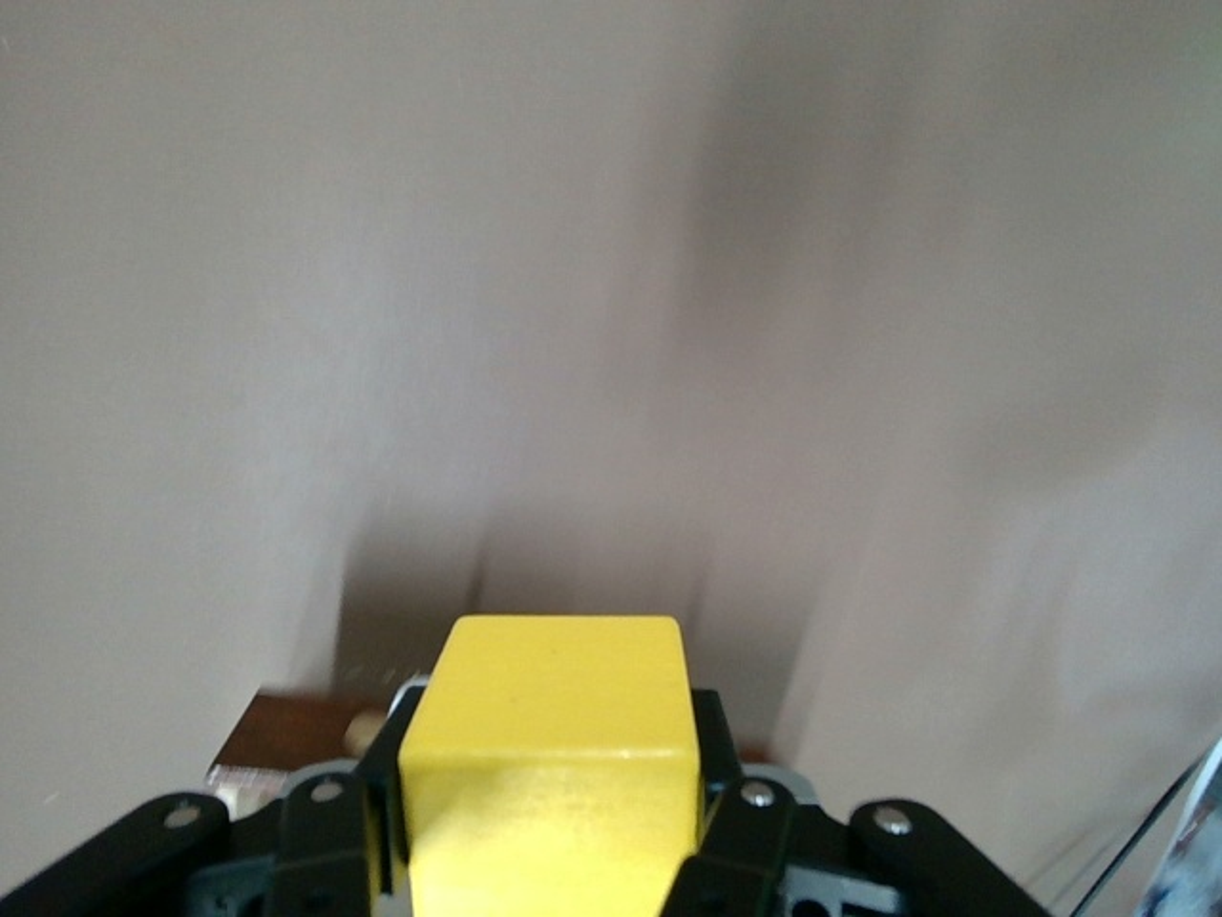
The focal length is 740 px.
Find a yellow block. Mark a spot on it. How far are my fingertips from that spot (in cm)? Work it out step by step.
Where the fingertips would meet: pixel (567, 730), depth ≈ 16.4 cm
Yellow block: pixel (548, 755), depth ≈ 12.5 cm
Ahead = object depth - fingertip depth = 12.5 - 16.4 = -3.9 cm
Right of the fingertips ≈ 0.0 cm
Down from the fingertips ≈ -1.0 cm
Straight-line distance = √(ahead² + right² + down²) = √((-3.9)² + 0.0² + (-1.0)²) = 4.0 cm
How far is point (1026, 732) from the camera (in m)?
0.65
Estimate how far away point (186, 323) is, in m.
0.47
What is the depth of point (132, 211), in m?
0.45
